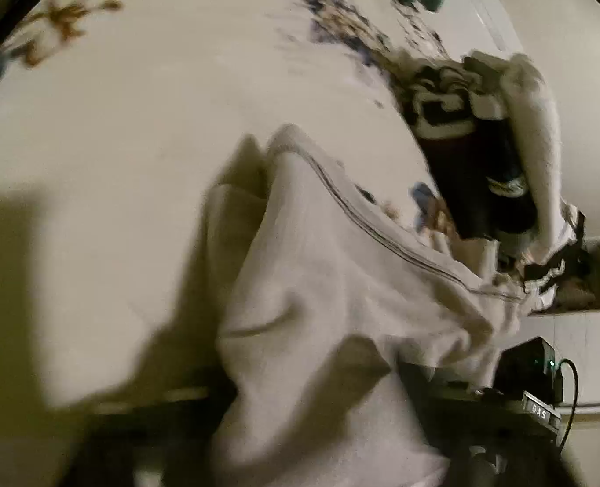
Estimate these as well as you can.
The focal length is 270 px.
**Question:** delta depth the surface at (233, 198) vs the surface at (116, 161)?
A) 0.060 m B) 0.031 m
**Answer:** B

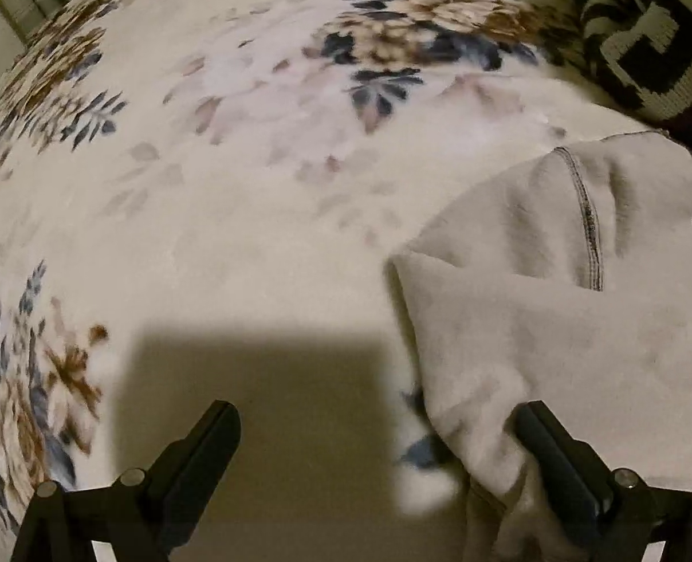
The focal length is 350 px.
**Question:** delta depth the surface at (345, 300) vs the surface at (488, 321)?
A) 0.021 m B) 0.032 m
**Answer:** A

